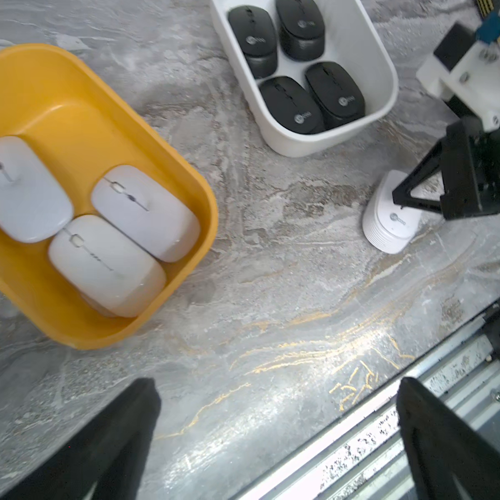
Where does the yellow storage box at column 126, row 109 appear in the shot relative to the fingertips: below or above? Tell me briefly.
In the shot, the yellow storage box at column 126, row 109 is above the fingertips.

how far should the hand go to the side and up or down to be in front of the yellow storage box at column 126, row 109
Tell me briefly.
It needs 13.8 centimetres left and 7.1 centimetres up.

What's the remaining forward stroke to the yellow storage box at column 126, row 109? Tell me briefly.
About 21.4 centimetres.

